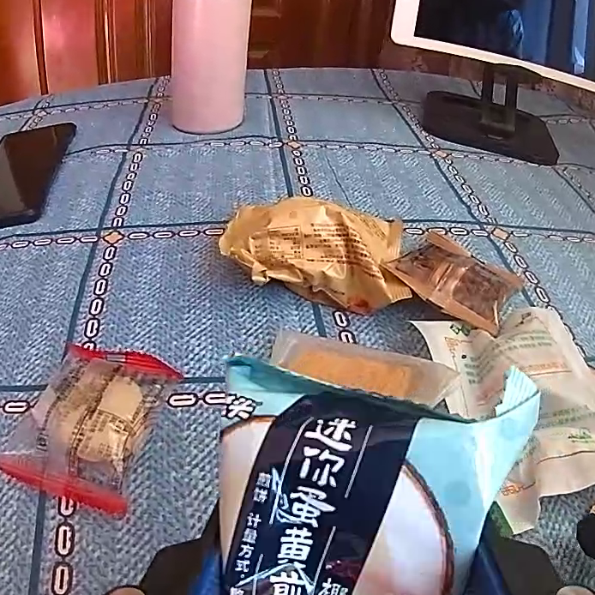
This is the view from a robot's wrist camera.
Input: Starting from the white pouch, which way in the image do you go to reach the brown packet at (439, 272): up or down?
Output: up
Input: Is a gripper opening of 7.3 centimetres too small to fit around the brown packet? True or false?
Output: false
Input: Which way across the photo must the white pouch be dragged so that it reaches the brown packet? Answer right or left.
Output: left
Input: Hey, the place where the brown packet at (439, 272) is: how would the light blue cookie bag at (353, 501) have to move to get there, in the camera's left/right, up/down and forward/back?
Output: right by 4.6 centimetres, up by 7.3 centimetres, forward by 16.7 centimetres
